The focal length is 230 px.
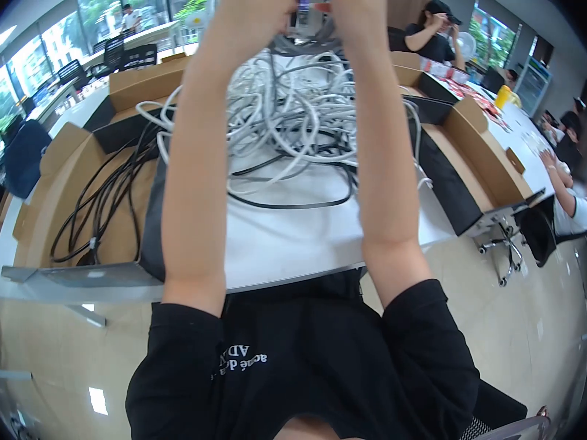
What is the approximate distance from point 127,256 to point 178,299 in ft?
0.538

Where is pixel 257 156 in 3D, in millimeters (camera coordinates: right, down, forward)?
(-64, -116, 394)

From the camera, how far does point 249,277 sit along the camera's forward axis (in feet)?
0.912

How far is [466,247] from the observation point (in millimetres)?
1236

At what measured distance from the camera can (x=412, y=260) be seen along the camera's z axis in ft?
0.776

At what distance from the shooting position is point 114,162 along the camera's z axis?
0.359 m

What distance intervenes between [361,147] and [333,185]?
15.1 centimetres

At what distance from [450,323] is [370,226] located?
0.499 ft

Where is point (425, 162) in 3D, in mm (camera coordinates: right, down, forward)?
(270, -118, 393)

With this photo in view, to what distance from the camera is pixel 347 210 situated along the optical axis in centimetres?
33.9

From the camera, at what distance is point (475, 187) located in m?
0.413

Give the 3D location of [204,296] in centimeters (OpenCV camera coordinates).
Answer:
(-8.9, 7.7, 20.6)

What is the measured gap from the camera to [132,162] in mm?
308

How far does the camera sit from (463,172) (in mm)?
433

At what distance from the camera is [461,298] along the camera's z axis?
1065mm
